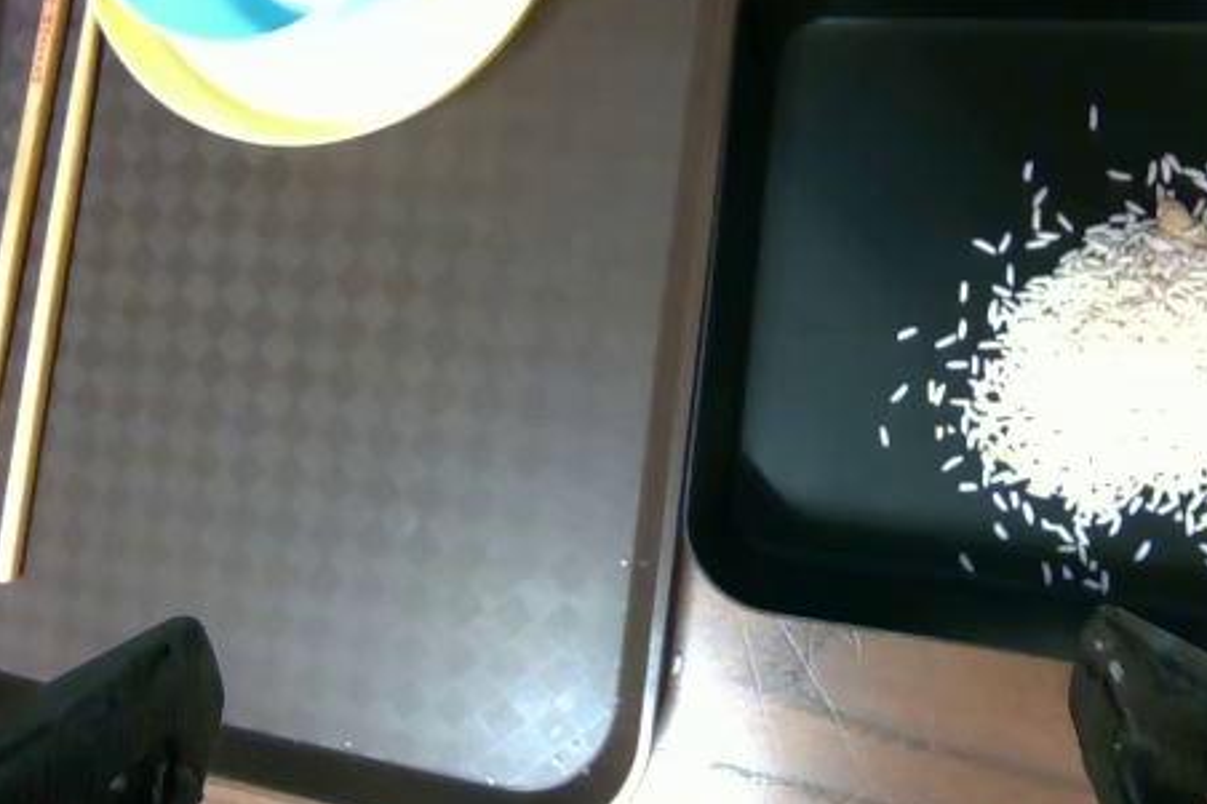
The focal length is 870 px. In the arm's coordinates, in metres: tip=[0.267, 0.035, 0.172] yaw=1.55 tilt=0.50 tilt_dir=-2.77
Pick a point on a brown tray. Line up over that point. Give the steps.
Brown tray: pixel (372, 407)
Spot straight below the gripper: (747, 504)
Error right in the image: about -0.129 m
Error up in the image: about 0.029 m
Image right, in the arm's axes = (cos(yaw), sin(yaw)) = (cos(1.55), sin(1.55)) = (0.021, 1.000)
Image up, in the arm's axes = (-sin(yaw), cos(yaw)) = (-1.000, 0.021)
Move = error right * image right + error up * image up = -0.129 * (0.021, 1.000) + 0.029 * (-1.000, 0.021) = (-0.032, -0.128) m
Goal = tip + move = (0.267, 0.035) + (-0.032, -0.128) = (0.235, -0.093) m
Length of the move = sqrt((-0.032)^2 + (-0.128)^2) = 0.132 m
Lined up before moving (within 0.02 m)? 0.132 >= 0.02, so no
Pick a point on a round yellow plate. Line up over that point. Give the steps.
Round yellow plate: pixel (436, 60)
Spot straight below the gripper: (747, 504)
Error right in the image: about -0.104 m
Error up in the image: about 0.146 m
Image right, in the arm's axes = (cos(yaw), sin(yaw)) = (cos(1.55), sin(1.55)) = (0.021, 1.000)
Image up, in the arm's axes = (-sin(yaw), cos(yaw)) = (-1.000, 0.021)
Move = error right * image right + error up * image up = -0.104 * (0.021, 1.000) + 0.146 * (-1.000, 0.021) = (-0.148, -0.101) m
Goal = tip + move = (0.267, 0.035) + (-0.148, -0.101) = (0.119, -0.066) m
Length of the move = sqrt((-0.148)^2 + (-0.101)^2) = 0.179 m
Lined up before moving (within 0.02 m)? 0.179 >= 0.02, so no
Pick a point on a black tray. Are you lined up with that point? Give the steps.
Black tray: pixel (935, 38)
Spot straight below the gripper: (747, 504)
Error right in the image: about 0.057 m
Error up in the image: about 0.143 m
Image right, in the arm's axes = (cos(yaw), sin(yaw)) = (cos(1.55), sin(1.55)) = (0.021, 1.000)
Image up, in the arm's axes = (-sin(yaw), cos(yaw)) = (-1.000, 0.021)
Move = error right * image right + error up * image up = 0.057 * (0.021, 1.000) + 0.143 * (-1.000, 0.021) = (-0.142, 0.060) m
Goal = tip + move = (0.267, 0.035) + (-0.142, 0.060) = (0.125, 0.095) m
Length of the move = sqrt((-0.142)^2 + 0.060^2) = 0.154 m
Lined up (within 0.02 m)? 0.154 >= 0.02, so no
